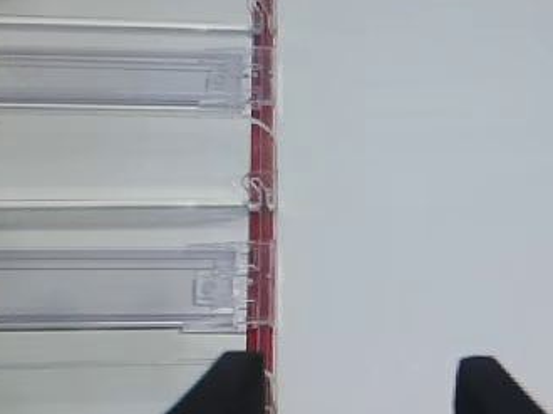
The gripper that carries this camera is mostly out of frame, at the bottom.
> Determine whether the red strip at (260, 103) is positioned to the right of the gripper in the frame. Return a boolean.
false
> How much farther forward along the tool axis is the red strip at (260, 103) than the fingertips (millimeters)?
285
